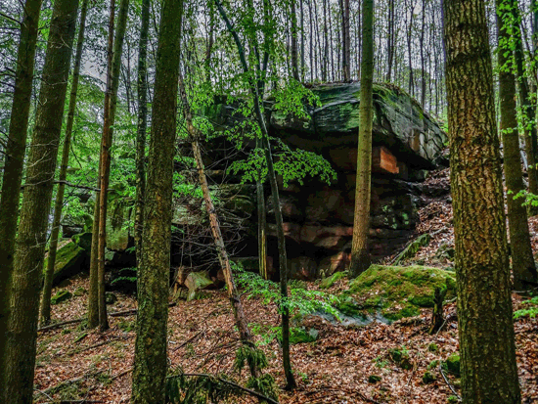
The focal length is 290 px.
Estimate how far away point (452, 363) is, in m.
4.012
